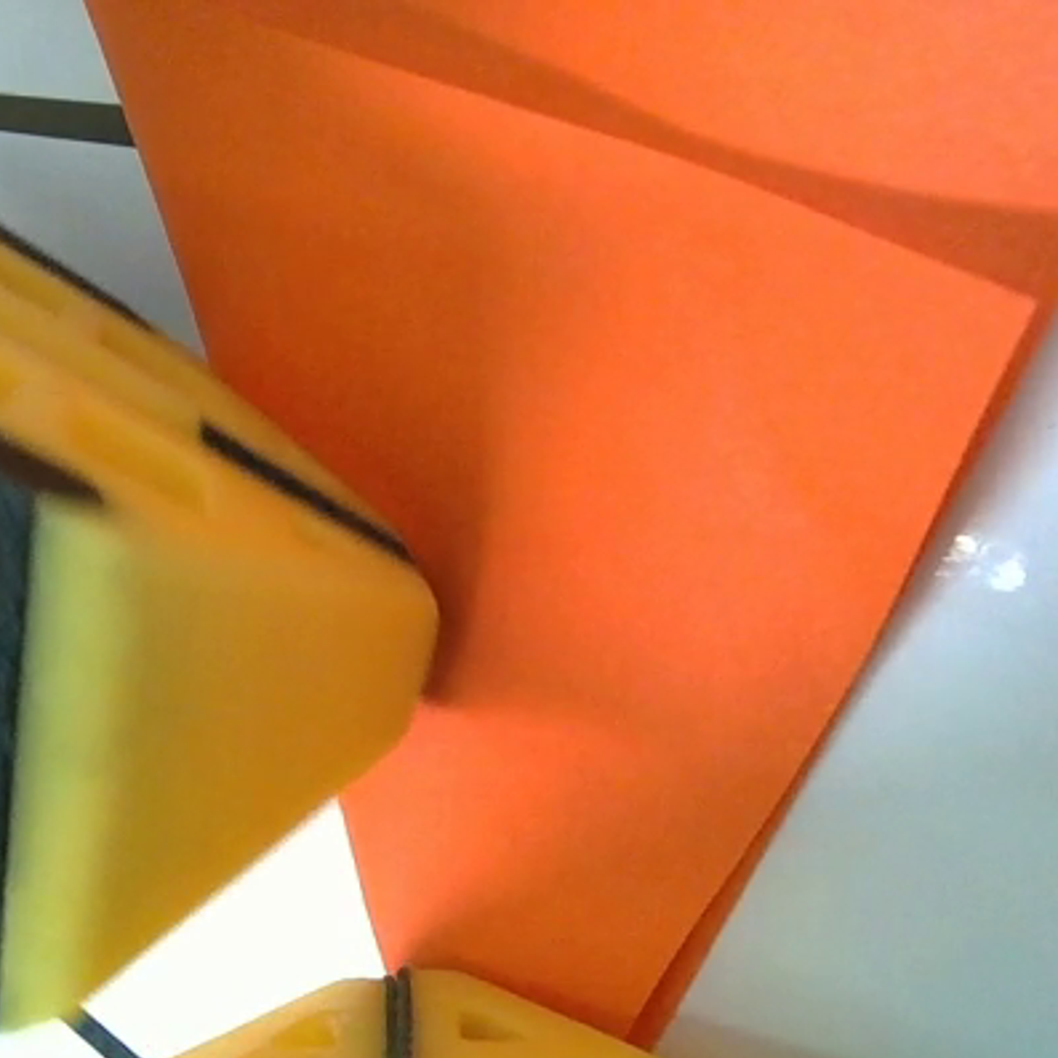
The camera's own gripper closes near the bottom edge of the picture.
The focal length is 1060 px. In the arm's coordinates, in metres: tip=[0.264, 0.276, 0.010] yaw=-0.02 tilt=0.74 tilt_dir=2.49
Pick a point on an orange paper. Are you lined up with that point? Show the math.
Orange paper: pixel (651, 299)
Where the gripper would land if it went straight down: (421, 1028)
Error right in the picture ≈ 0.023 m
Error up in the picture ≈ 0.059 m
Picture right, in the arm's axes = (cos(yaw), sin(yaw)) = (cos(-0.02), sin(-0.02)) = (1.000, -0.020)
Picture up, in the arm's axes = (-sin(yaw), cos(yaw)) = (0.020, 1.000)
Move = error right * picture right + error up * picture up = 0.023 * (1.000, -0.020) + 0.059 * (0.020, 1.000) = (0.024, 0.059) m
Target = tip + move = (0.264, 0.276) + (0.024, 0.059) = (0.288, 0.335) m
Distance to move = sqrt(0.024^2 + 0.059^2) = 0.064 m
Lined up (within 0.02 m)? 0.064 >= 0.02, so no
